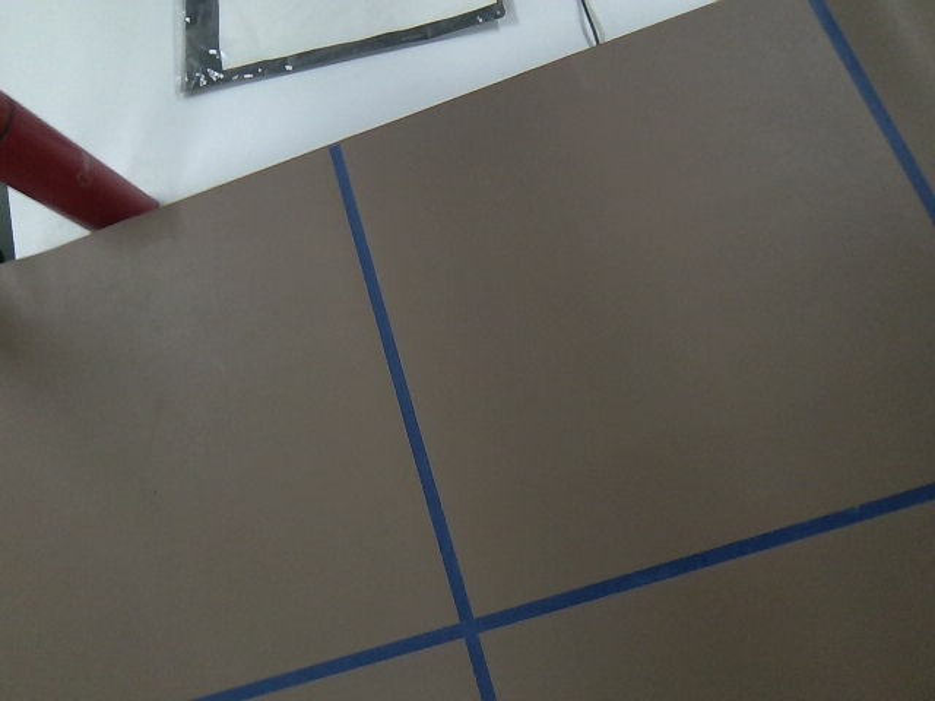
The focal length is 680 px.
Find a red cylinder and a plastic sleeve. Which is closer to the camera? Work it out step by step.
Red cylinder: at (59, 174), depth ≈ 53.1 cm
Plastic sleeve: at (338, 35), depth ≈ 69.3 cm
Depths: 53.1 < 69.3
Closer: red cylinder
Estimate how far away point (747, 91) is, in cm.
51.7
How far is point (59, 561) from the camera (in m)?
0.520
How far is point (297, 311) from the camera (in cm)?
53.5
